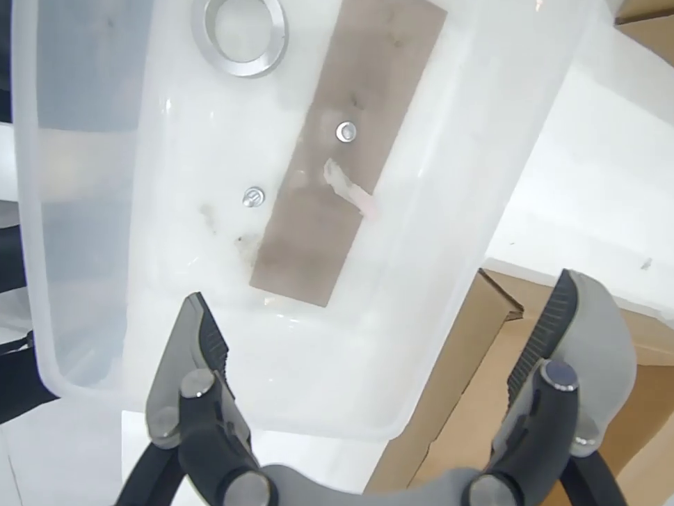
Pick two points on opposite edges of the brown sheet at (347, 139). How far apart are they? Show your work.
True size ≈ 5.9 cm
Endpoints: (303, 124), (388, 153)
Size in pixels = √((388 - 303)² + (153 - 124)²) = 90 px
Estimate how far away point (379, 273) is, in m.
0.266
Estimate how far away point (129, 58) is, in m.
0.174
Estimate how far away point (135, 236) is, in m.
0.224
